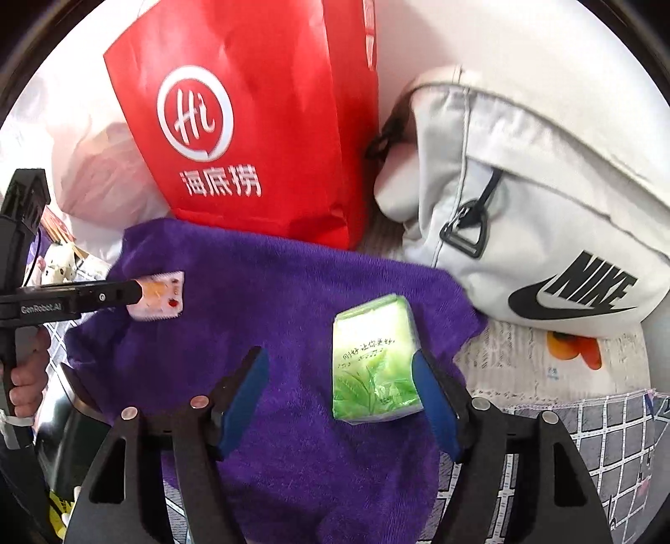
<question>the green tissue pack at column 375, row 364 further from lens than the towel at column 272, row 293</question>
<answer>nope</answer>
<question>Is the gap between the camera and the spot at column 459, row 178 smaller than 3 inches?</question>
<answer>nope</answer>
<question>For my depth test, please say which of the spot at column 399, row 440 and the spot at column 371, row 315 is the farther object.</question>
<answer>the spot at column 371, row 315</answer>
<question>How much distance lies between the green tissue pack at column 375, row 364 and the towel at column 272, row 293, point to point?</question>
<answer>roughly 4.5 inches</answer>
